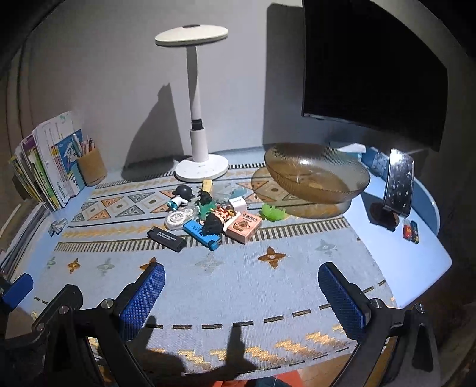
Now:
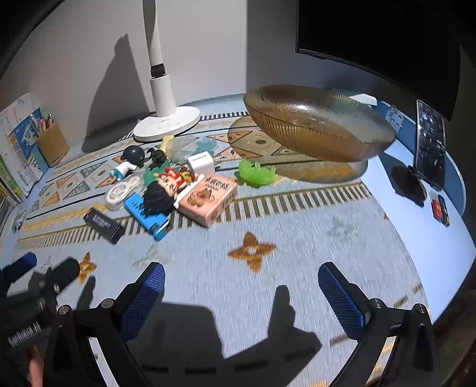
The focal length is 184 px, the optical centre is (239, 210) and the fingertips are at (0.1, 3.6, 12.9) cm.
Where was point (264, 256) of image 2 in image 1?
[279, 260]
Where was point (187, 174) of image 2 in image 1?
[231, 210]
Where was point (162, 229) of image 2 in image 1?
[216, 244]
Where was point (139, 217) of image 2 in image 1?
[199, 236]
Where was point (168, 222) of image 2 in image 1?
[220, 239]
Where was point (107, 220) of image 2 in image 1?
[172, 236]
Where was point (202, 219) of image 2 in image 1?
[243, 238]
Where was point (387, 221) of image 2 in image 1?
[360, 242]
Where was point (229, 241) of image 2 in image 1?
[258, 251]
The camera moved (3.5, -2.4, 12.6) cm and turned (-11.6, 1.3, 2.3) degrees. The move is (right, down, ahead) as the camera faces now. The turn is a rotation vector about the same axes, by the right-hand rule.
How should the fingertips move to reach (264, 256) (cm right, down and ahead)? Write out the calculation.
In image 1: (279, 260)
Lens distortion: small
Corrected for the turn = (279, 260) rotated by (11.6, -1.3, -2.3) degrees = (275, 220)
Parallax in y = 220 - 256 = -36 px
Pixels from centre = 220 - 210 = 10 px
Depth = (focal length * move down - pixels from centre * move ahead) / parallax = (184 * (-2.4) - 10 * 12.6) / (-36) = (-441.6 - 126) / (-36) = -567.6 / (-36) = 15.8 cm
Right of the camera ≈ 2.2 cm
Down from the camera ≈ 4.1 cm
From the fingertips = (right, down, depth) - fingertips = (2.2, 4.1, 15.8) - (0.1, 3.6, 12.9) = (2.1, 0.5, 2.9) cm
Between the fingers? no
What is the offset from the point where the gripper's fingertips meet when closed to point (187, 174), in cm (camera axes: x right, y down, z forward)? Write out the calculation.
In image 1: (231, 210)
Lens distortion: small
Corrected for the turn = (231, 210) rotated by (11.6, -1.3, -2.3) degrees = (226, 173)
Parallax in x = 226 - 187 = 39 px
Pixels from centre = 226 - 239 = -13 px
Depth = (focal length * move right - pixels from centre * move ahead) / parallax = (184 * 3.5 - (-13) * 12.6) / 39 = (644 - (-163.8)) / 39 = 807.8 / 39 = 20.7 cm
Right of the camera ≈ -6.2 cm
Down from the camera ≈ -4.3 cm
From the fingertips = (right, down, depth) - fingertips = (-6.2, -4.3, 20.7) - (0.1, 3.6, 12.9) = (-6.3, -7.9, 7.8) cm
Between the fingers? no
